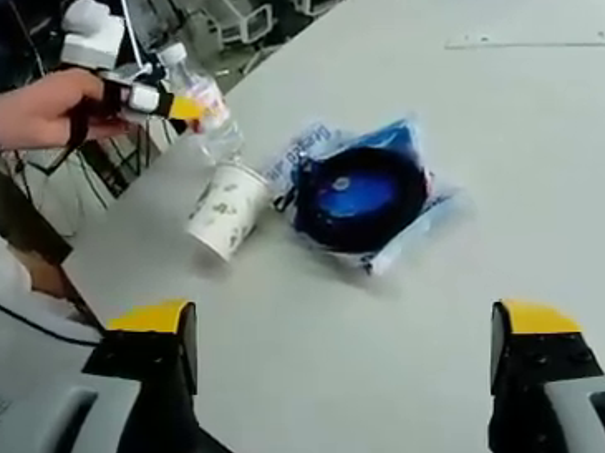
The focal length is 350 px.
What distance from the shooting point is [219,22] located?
284.9cm

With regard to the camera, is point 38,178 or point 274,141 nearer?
point 274,141

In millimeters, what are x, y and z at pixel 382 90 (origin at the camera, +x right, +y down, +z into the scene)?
(108, -184, 442)

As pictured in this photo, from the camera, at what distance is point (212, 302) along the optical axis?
0.31 meters

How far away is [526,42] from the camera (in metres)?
0.38

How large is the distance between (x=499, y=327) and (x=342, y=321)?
16.2 centimetres

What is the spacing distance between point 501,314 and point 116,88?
0.36 metres

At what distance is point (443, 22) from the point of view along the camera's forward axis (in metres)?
0.53

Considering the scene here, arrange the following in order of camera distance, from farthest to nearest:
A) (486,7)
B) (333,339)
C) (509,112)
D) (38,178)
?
(38,178), (486,7), (509,112), (333,339)

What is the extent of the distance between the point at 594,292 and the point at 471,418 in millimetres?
111

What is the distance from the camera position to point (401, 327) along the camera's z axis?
0.22m

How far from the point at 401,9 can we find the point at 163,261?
0.73m

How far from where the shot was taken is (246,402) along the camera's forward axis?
0.23 m

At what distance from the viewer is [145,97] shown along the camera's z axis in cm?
32.0

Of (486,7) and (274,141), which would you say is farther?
(486,7)

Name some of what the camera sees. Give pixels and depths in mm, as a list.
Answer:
- cup (227, 209): 312 mm

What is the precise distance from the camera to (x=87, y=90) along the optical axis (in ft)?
0.92

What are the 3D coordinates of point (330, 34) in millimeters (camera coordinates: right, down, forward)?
(61, -441, 718)
